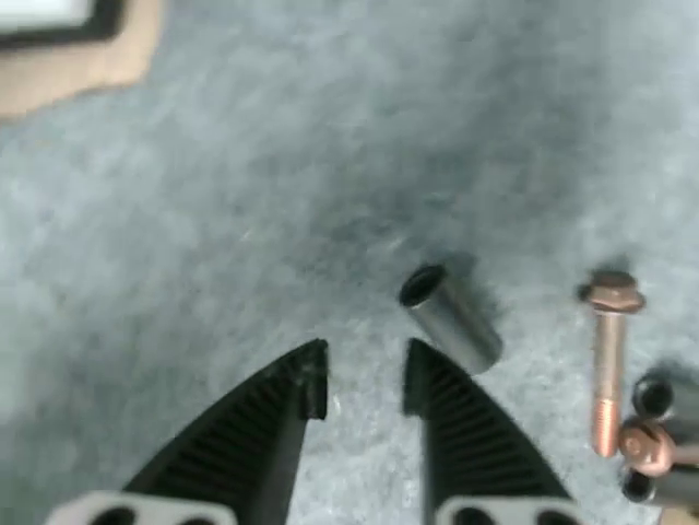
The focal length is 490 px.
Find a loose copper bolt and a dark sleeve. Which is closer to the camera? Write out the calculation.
Loose copper bolt: at (608, 354), depth ≈ 17.7 cm
Dark sleeve: at (450, 317), depth ≈ 14.9 cm
Compare the depths: 14.9 < 17.7
Closer: dark sleeve
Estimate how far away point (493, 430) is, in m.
0.09
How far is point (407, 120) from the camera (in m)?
0.14
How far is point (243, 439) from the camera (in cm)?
9.2
